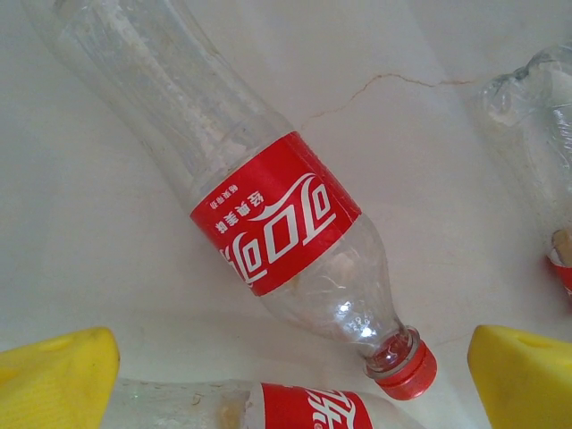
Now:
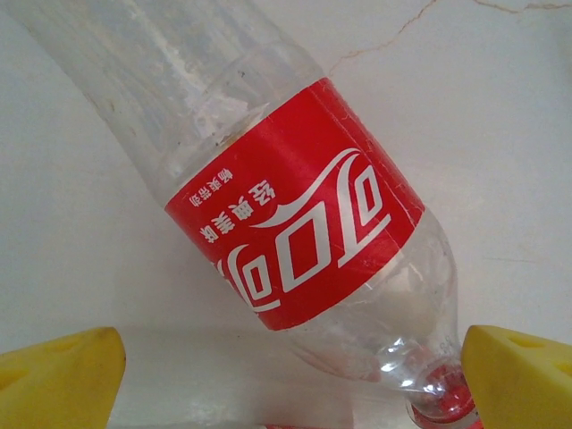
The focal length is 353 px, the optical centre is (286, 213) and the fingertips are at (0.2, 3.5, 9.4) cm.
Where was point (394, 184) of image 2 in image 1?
[339, 196]
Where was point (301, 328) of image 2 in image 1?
[280, 289]
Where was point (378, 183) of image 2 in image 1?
[327, 194]
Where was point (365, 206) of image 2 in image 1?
[319, 207]
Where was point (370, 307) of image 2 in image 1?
[325, 274]
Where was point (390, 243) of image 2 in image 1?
[335, 231]
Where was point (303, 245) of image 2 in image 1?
[281, 231]
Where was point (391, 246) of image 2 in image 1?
[337, 232]
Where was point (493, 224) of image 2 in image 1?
[427, 235]
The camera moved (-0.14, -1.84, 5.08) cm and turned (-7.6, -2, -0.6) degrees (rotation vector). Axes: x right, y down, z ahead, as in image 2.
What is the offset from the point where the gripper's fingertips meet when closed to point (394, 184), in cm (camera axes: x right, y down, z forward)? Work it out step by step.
In image 1: (339, 196)
Lens distortion: small
Corrected for the turn = (339, 196) rotated by (7.6, 2, 0.6) degrees = (353, 149)
Disparity in x = 353 − 394 = -41 px
Pixels from centre = 353 − 286 = 67 px
Depth = (focal length × move right − pixels from centre × move ahead) / disparity = (353 × (-0.14) − 67 × 5.08) / (-41) = (-49.42 − 340.36) / (-41) = -389.78 / (-41) = 9.5 cm
Right of the camera = (x − centre x) × depth / focal length = (394 − 286) × 9.5 / 353 = 2.9 cm
Down from the camera = (y − centre y) × depth / focal length = (184 − 213) × 9.5 / 353 = -0.8 cm
From the fingertips = (right, down, depth) − fingertips = (2.9, -0.8, 9.5) − (0.2, 3.5, 9.4) = (2.7, -4.3, 0.1) cm
Is that point where the fingertips would close? no
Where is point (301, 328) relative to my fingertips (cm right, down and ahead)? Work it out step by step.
In image 1: (280, 289)
Lens distortion: small
Corrected for the turn = (280, 289) rotated by (7.6, 2, 0.6) degrees = (292, 241)
Disparity in y = 241 − 328 = -87 px
Pixels from centre = 241 − 213 = 28 px
Depth = (focal length × move down − pixels from centre × move ahead) / disparity = (353 × (-1.84) − 28 × 5.08) / (-87) = (-649.52 − 142.24) / (-87) = -791.76 / (-87) = 9.1 cm
Right of the camera = (x − centre x) × depth / focal length = (301 − 286) × 9.1 / 353 = 0.4 cm
Down from the camera = (y − centre y) × depth / focal length = (328 − 213) × 9.1 / 353 = 3.0 cm
From the fingertips = (right, down, depth) − fingertips = (0.4, 3.0, 9.1) − (0.2, 3.5, 9.4) = (0.2, -0.5, -0.3) cm
Is that point where the fingertips would close? yes
